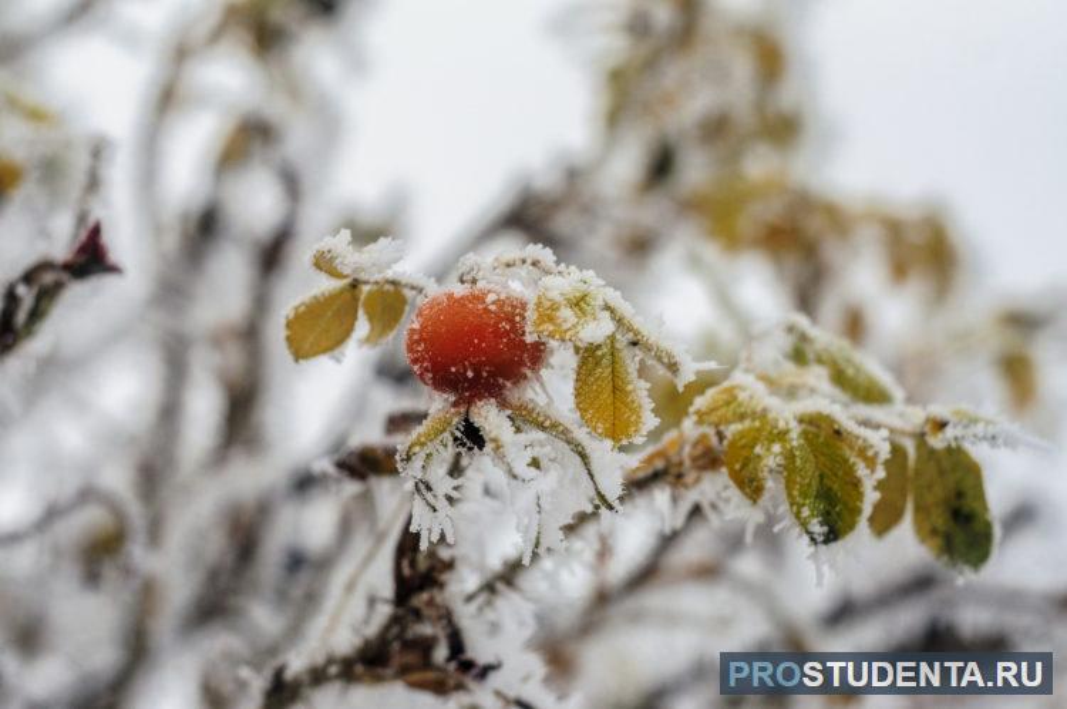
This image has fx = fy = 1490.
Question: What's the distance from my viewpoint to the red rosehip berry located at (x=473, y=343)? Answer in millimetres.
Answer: About 201 millimetres

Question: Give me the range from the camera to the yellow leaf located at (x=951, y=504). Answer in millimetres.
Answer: About 232 millimetres

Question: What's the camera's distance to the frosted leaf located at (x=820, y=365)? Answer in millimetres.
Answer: About 241 millimetres

